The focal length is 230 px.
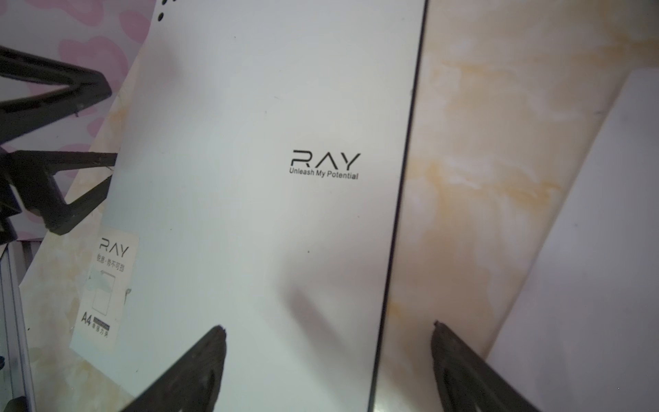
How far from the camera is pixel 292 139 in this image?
13.5cm

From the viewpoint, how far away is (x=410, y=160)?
0.11m

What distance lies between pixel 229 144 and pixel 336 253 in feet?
0.33

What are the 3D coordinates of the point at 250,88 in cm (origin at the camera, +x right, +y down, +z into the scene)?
(-5.2, -7.5, 15.5)

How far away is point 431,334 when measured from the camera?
3.76 inches

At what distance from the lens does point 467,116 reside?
0.335 feet

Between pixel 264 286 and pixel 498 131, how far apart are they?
133 millimetres

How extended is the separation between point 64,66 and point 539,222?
0.24 metres

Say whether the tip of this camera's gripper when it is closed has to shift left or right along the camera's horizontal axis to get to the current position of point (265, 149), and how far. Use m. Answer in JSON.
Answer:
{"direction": "left", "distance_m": 0.037}

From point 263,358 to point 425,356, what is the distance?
3.31 inches

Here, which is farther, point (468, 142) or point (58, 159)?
point (58, 159)

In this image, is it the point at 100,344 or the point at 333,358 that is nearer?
the point at 333,358

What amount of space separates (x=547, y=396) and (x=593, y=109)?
0.10 m

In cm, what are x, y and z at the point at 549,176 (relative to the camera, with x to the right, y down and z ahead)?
(8.4, -1.1, 8.7)

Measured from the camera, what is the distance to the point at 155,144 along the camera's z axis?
0.19 meters

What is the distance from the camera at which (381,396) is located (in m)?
0.10

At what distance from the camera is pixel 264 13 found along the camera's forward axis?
6.31 inches

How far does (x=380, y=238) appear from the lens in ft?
0.36

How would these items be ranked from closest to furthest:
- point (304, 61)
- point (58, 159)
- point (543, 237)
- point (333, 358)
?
point (543, 237) < point (333, 358) < point (304, 61) < point (58, 159)

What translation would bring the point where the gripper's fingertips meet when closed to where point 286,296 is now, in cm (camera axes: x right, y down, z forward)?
(-2.1, -0.5, 3.0)

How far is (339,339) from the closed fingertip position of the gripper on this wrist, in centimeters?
2.0

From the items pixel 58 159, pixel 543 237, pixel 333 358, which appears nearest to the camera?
pixel 543 237

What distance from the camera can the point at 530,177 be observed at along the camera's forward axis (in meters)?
0.09

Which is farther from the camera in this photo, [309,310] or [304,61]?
[304,61]

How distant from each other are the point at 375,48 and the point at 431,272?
0.360 feet

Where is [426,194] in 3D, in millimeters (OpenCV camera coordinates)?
(45, -5, 104)

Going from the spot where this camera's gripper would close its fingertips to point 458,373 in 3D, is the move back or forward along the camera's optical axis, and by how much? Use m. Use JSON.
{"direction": "back", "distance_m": 0.020}
